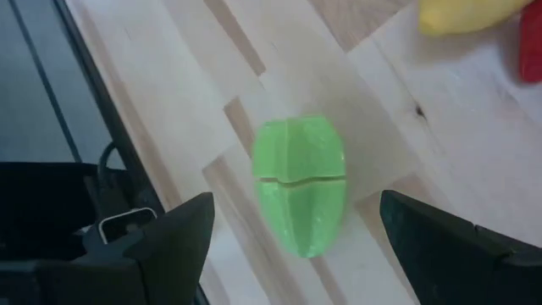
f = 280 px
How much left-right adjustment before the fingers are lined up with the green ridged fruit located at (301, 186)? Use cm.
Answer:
0.4 cm right
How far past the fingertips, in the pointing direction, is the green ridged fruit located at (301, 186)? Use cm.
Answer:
Roughly 2.4 cm
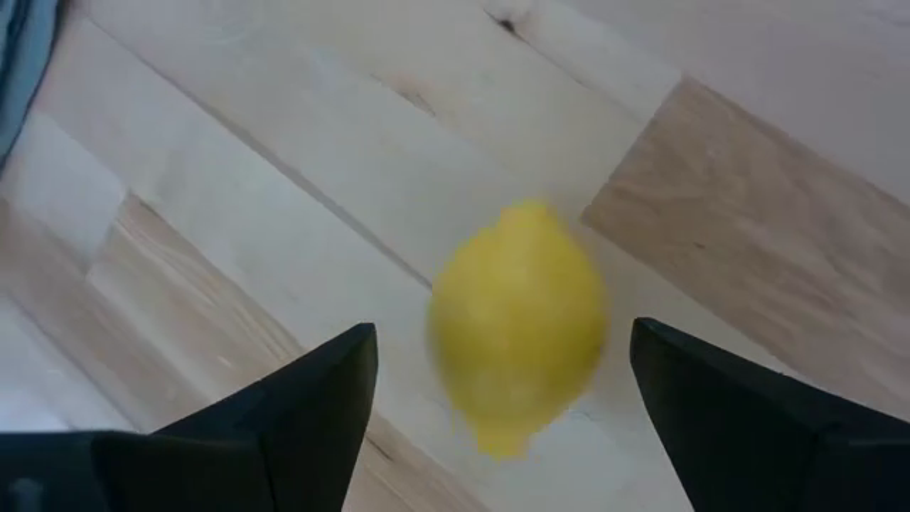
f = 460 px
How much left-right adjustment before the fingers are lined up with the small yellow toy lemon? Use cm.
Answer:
0.4 cm right
